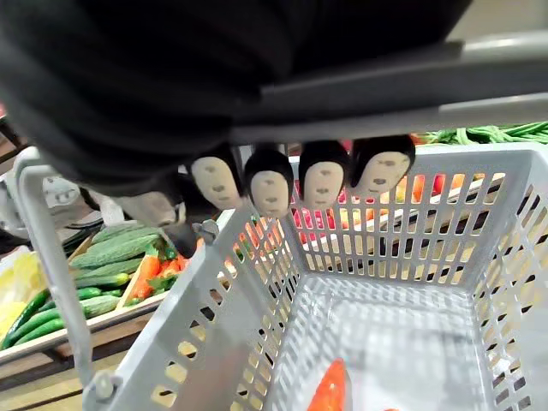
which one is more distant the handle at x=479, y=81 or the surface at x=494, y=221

The surface at x=494, y=221.

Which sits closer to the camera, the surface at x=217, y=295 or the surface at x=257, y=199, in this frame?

The surface at x=257, y=199.

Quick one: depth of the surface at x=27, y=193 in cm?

15.4 centimetres.

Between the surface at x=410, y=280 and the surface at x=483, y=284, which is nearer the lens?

The surface at x=483, y=284.

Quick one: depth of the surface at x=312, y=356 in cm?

30.6 centimetres.

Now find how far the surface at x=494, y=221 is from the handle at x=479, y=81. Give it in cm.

25.1 centimetres.

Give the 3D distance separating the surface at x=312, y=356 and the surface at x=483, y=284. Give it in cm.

20.2 centimetres.

